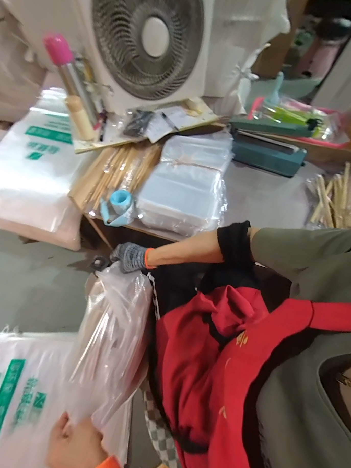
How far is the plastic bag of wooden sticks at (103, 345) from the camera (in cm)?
39.9
